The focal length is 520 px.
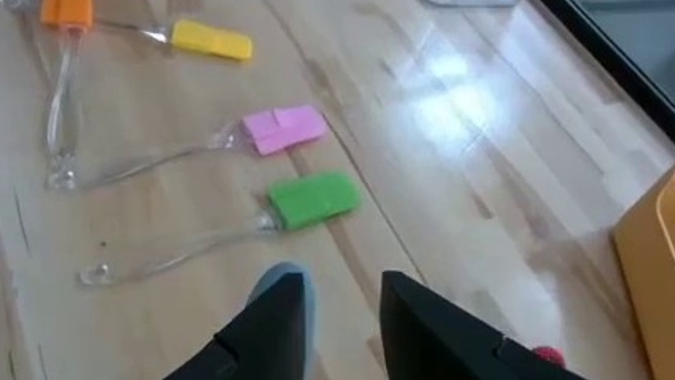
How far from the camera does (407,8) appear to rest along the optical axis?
51.6cm

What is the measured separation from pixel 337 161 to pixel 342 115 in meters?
0.046

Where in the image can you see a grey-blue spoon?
[310, 315]

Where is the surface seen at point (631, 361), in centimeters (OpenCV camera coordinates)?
(19.7, 11.5, 35.2)

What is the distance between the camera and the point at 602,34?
1.922 ft

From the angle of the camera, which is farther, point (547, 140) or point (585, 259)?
point (547, 140)

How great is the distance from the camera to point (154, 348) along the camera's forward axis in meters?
0.251

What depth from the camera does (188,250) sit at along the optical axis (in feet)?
0.949

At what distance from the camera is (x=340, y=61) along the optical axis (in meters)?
0.433

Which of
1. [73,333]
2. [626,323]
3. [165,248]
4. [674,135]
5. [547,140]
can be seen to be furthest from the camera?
[674,135]

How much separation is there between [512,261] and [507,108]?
0.163 metres

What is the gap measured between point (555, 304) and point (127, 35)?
354mm

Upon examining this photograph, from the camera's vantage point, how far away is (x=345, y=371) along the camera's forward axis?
0.279m

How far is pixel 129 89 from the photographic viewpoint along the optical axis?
0.342 metres

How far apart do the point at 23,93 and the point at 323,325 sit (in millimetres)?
232

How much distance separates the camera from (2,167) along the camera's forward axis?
0.917 feet

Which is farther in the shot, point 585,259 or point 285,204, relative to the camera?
point 585,259

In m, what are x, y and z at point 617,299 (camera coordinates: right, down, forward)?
(0.202, 0.080, 0.382)
